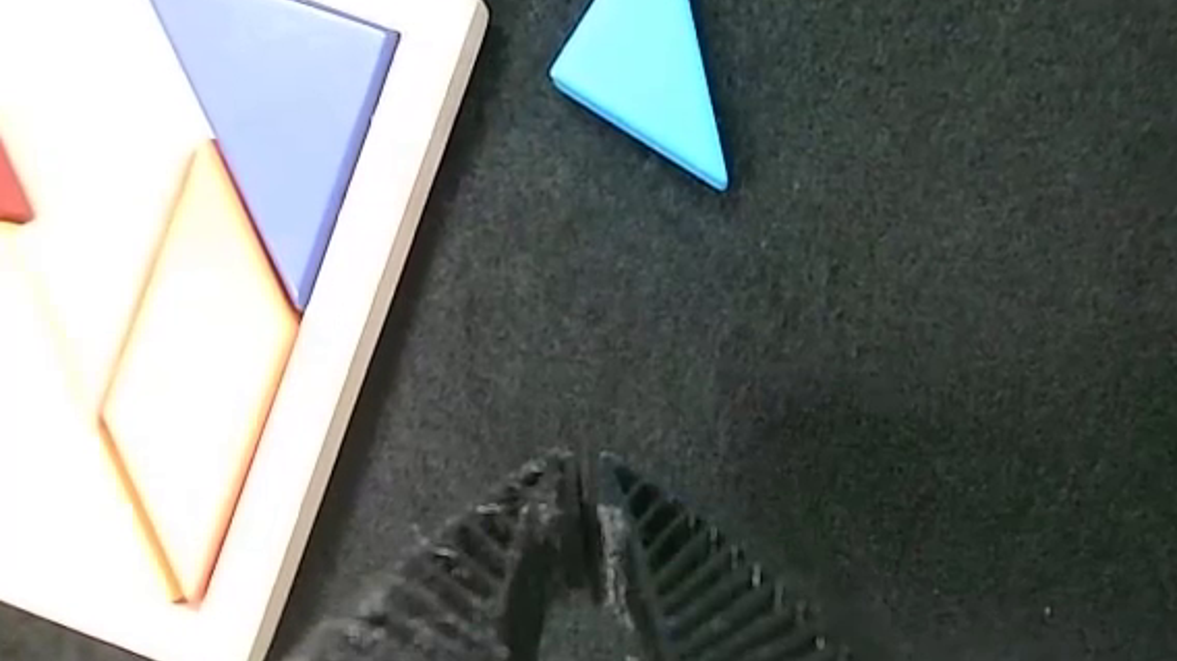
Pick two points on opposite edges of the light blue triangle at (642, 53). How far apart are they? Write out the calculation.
Physical size: about 2.5 cm
Edge pixels: (549, 74), (699, 41)
Size in the image = sqrt((699 - 549)^2 + (74 - 41)^2) = 154 px
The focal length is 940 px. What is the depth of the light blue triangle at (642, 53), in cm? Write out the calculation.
Depth = focal length * physical size / size in the image = 940 * 2.5 / 154 = 15.3 cm
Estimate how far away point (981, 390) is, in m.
0.159
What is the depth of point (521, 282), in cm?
16.1
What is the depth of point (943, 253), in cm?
15.9
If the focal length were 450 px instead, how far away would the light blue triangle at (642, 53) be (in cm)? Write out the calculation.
Depth = focal length * physical size / size in the image = 450 * 2.5 / 154 = 7.3 cm
